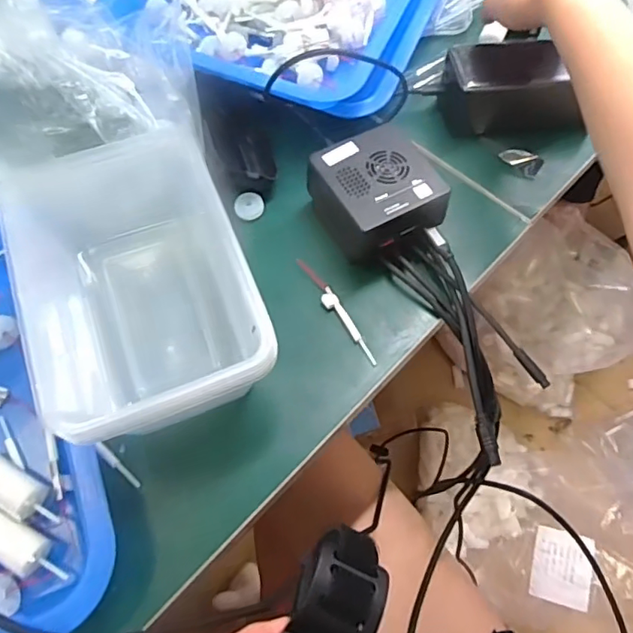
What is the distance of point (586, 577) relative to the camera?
75.8cm

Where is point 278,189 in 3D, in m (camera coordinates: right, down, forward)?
(-0.029, -0.099, 0.419)

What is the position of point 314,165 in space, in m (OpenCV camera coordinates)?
(-0.001, -0.104, 0.368)

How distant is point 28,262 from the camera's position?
1.041ft

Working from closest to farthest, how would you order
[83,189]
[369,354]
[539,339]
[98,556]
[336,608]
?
[336,608]
[98,556]
[369,354]
[83,189]
[539,339]

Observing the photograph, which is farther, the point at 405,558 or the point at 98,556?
the point at 405,558

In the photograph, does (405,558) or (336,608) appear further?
(405,558)

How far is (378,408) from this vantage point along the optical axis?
1.07 metres

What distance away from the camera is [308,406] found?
343mm

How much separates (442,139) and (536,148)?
76 millimetres

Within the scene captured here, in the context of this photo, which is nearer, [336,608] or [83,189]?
[336,608]

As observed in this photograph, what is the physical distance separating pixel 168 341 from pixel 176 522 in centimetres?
10.8

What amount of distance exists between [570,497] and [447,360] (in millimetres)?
341

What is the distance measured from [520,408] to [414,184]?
0.88m

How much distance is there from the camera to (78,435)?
10.28 inches

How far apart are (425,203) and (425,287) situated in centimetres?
6.0

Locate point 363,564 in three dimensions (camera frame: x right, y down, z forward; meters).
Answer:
(0.022, 0.114, 0.248)

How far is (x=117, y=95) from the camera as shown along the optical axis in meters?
0.40

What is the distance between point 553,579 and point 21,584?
0.74 meters

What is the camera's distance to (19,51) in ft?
1.40

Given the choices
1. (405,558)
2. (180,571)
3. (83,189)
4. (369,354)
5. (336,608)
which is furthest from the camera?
(405,558)

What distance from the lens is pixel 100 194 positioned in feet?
1.30

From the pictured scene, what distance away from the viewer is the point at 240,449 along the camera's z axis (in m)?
0.33
